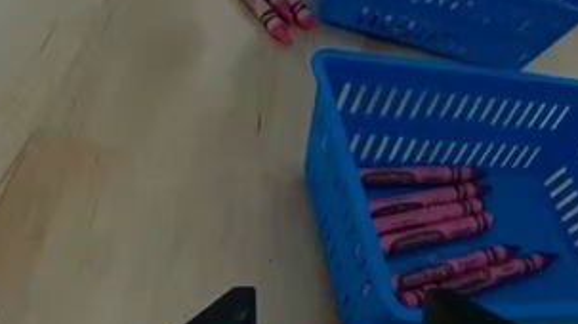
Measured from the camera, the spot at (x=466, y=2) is 33 centimeters away.
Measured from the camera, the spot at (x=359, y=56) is 24 centimeters away.
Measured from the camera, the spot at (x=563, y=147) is 30 centimeters away.
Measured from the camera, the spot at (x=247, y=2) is 34 centimeters away.
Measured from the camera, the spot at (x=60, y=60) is 28 centimeters away.
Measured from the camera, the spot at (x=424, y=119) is 27 centimeters away.
